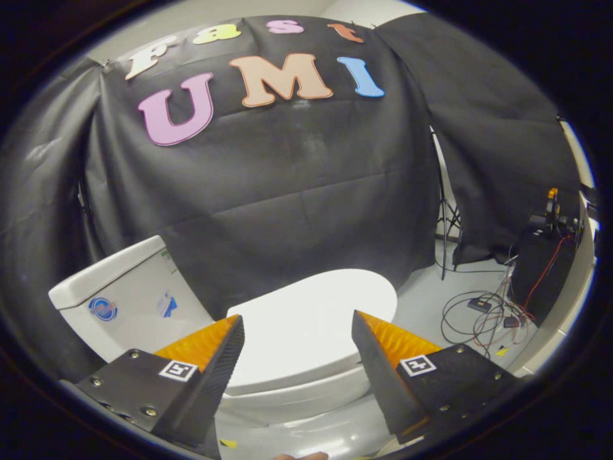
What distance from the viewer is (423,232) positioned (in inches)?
37.60

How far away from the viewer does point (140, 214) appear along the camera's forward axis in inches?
22.95

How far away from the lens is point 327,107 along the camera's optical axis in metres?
0.671

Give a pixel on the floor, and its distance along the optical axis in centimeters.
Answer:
(427,300), 79.0 centimeters

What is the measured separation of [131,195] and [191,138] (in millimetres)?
322

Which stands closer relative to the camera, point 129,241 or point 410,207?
point 129,241

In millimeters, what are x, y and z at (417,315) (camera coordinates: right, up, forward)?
(471, -403, 723)

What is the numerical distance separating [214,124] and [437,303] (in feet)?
3.956

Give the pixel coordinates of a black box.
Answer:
(542, 268)

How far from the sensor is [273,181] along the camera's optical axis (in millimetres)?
688

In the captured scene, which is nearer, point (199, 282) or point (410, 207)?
point (199, 282)

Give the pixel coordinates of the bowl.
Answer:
[299,396]

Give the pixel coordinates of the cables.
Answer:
(481, 316)

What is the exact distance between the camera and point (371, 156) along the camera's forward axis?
0.749 m

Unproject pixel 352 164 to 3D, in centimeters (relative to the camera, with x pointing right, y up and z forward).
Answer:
(17.2, 28.2, 73.8)

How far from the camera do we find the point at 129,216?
562 millimetres

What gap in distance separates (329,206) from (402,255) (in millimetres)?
472

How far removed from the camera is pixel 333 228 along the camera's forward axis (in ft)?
2.525

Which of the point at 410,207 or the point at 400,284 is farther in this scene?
the point at 400,284

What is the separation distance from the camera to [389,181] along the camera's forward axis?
0.785 metres

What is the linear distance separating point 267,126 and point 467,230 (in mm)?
1117

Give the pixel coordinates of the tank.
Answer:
(124, 300)
